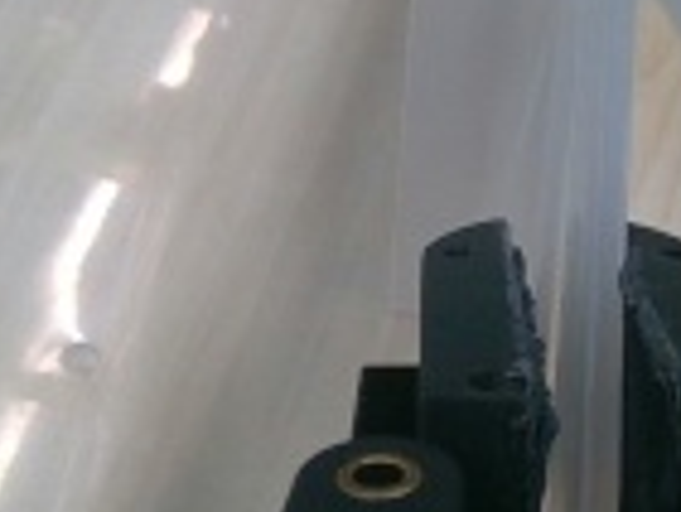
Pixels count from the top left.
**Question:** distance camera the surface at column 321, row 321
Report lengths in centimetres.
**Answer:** The camera is 20.1 cm from the surface at column 321, row 321.

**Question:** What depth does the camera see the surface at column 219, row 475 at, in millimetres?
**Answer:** Close to 187 mm.

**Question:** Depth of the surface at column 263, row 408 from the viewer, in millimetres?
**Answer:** Approximately 193 mm.

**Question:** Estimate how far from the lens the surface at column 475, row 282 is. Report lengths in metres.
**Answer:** Somewhere near 0.092 m.

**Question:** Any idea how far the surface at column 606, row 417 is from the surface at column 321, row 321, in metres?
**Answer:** approx 0.119 m

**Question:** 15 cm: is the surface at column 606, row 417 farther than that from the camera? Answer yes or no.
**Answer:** No

